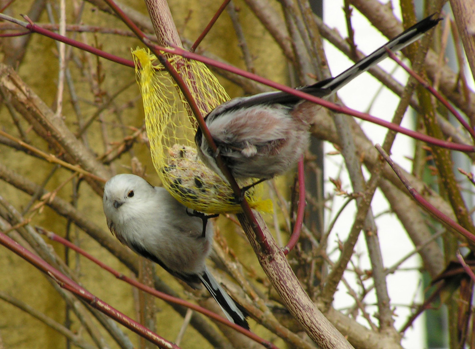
### Along the viewing direction, how far away is the long-tailed tit seen at (280, 119) in cm? Digits only.
32.8

### Tell me how far into the scene pixel (200, 185) sits, measured from the camera. Use cm. Digits only.
34.7

### Measure the straight-line distance from pixel (303, 128) to the long-tailed tit seen at (280, 119). Use cm. Digits only.
1.6

### Has pixel (153, 119) got more than 20 cm of space between it and the camera? (yes/no)
yes

